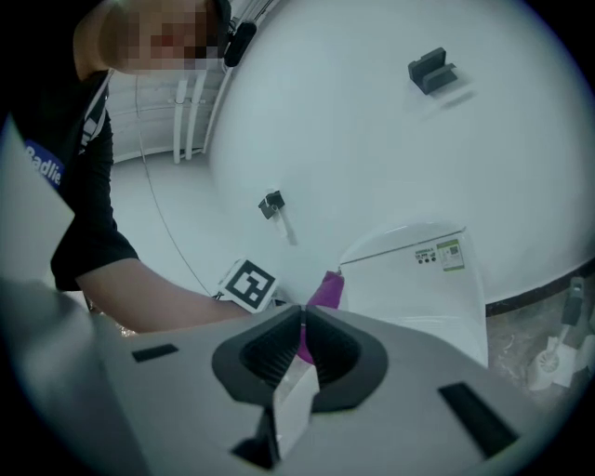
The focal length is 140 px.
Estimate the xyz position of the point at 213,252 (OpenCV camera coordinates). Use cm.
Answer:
(-106.9, 17.8, 155.4)

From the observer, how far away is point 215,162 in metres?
1.608

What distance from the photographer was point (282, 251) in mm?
1165

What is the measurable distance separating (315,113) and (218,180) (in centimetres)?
158.7

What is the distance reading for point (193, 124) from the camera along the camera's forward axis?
1156 mm

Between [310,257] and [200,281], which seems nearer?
[310,257]

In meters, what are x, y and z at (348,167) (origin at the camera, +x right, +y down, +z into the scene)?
(0.223, -0.331, 0.604)

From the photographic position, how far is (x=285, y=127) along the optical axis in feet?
2.451

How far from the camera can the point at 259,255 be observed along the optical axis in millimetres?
1454

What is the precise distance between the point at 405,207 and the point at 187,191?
90.26 inches

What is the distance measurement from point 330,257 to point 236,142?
4.459ft

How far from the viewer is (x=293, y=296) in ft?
4.252

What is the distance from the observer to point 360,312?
15.95 inches

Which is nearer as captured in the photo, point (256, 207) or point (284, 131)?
point (284, 131)

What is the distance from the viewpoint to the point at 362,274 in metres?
0.391

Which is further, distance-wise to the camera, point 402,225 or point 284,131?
point 284,131

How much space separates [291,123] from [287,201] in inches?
19.70
